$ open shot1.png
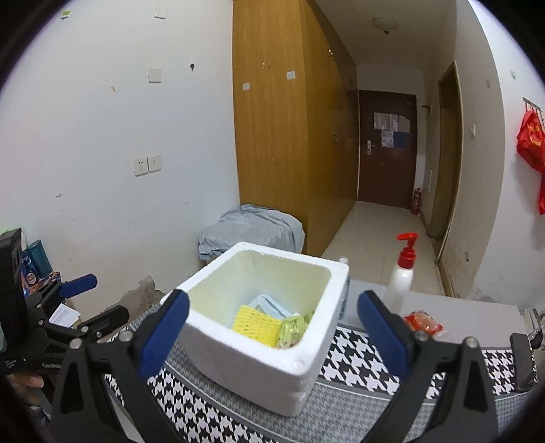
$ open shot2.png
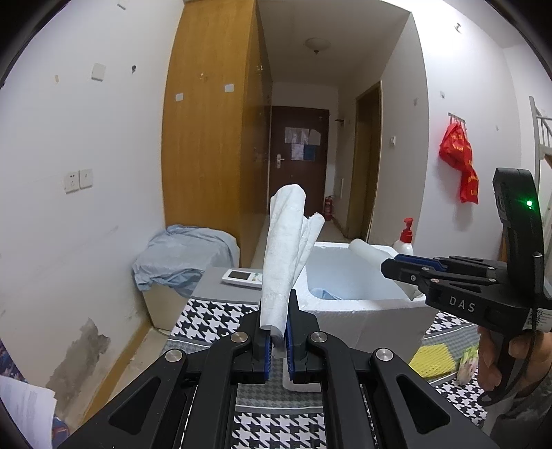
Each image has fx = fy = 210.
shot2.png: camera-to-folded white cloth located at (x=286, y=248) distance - 0.112 m
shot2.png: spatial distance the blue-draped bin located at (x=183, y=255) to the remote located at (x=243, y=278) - 0.777 m
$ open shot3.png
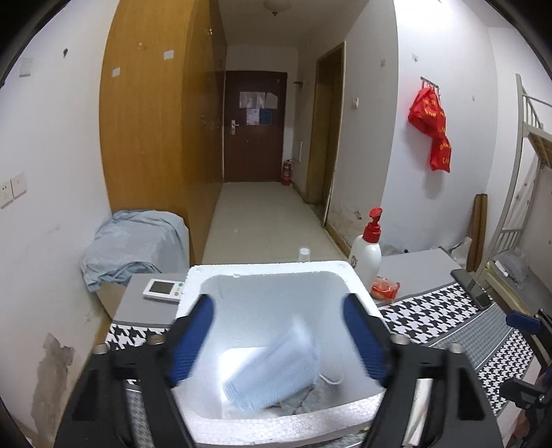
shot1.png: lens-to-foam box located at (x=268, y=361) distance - 0.144 m
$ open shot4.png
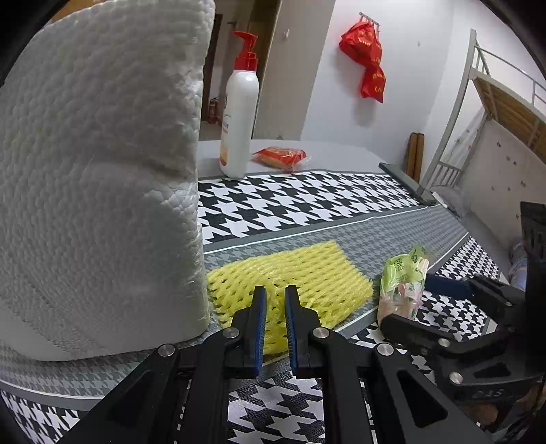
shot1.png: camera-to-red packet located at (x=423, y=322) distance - 0.294 m
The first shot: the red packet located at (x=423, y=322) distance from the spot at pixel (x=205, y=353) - 0.378 m
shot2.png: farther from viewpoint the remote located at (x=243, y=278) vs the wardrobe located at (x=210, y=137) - the wardrobe
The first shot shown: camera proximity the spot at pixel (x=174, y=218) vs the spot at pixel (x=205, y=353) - the spot at pixel (x=205, y=353)
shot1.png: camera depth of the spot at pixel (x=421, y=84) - 2.130 m
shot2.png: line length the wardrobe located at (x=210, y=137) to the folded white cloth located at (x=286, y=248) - 1.369 m
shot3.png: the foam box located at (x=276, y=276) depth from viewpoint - 0.218 m
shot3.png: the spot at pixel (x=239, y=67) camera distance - 2.641 m
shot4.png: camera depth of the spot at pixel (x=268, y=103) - 1.559 m
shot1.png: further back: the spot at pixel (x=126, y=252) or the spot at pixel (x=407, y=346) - the spot at pixel (x=126, y=252)
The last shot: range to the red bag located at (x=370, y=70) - 0.985 m
